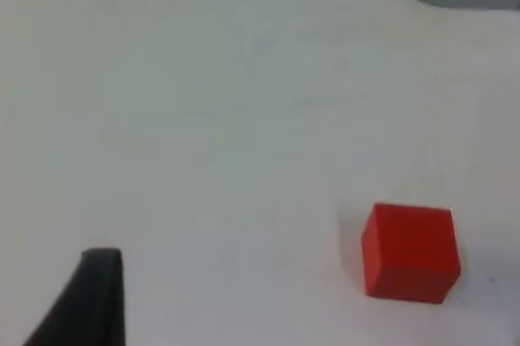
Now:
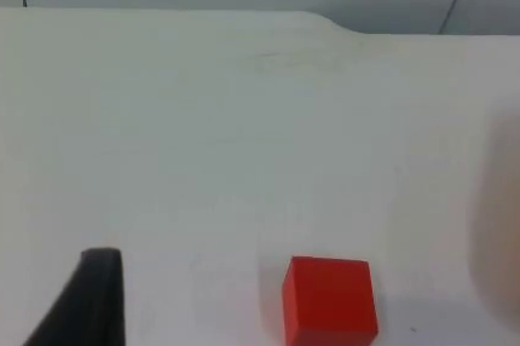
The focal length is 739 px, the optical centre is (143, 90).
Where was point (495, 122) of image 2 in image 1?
out of view
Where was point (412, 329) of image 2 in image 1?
[492, 279]
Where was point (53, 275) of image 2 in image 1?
on the gripper
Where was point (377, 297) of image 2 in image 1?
[456, 249]
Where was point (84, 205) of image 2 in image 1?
[167, 159]
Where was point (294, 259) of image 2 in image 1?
[376, 206]
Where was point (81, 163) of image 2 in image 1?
[164, 122]
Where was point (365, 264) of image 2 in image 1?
[448, 212]
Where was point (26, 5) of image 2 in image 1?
out of view
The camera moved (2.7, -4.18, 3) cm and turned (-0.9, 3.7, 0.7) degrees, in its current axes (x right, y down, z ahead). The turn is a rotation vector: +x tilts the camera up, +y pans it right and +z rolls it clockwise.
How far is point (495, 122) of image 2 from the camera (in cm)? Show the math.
Same point in image 1: out of view, so can't triangulate
Depth ≈ 62.8 cm
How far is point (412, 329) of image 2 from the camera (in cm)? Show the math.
Same point in image 1: (492, 279)
Lens distortion: small
Without the rotation = (492, 279) rotated by (0.9, -3.7, -0.7) degrees = (436, 258)
Parallax in y = 258 - 329 = -71 px
Pixels from centre = 258 - 90 = 168 px
Depth = (focal length × move down - pixels from centre × move ahead) / parallax = (739 × (-4.18) - 168 × 3) / (-71) = (-3089.02 - 504) / (-71) = -3593.02 / (-71) = 50.6 cm
